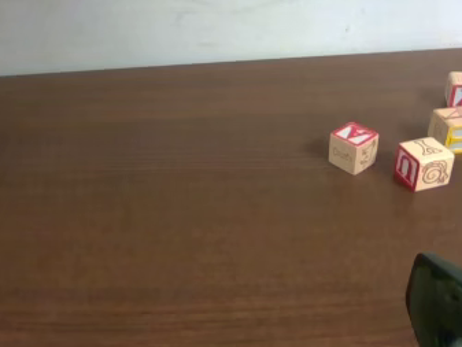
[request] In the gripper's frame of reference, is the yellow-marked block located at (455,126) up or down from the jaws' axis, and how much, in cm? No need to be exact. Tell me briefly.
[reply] Go 10 cm down.
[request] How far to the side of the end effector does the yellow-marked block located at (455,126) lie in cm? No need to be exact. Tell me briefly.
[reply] Roughly 23 cm right.
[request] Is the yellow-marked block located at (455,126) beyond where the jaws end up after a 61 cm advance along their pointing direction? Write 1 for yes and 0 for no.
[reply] 0
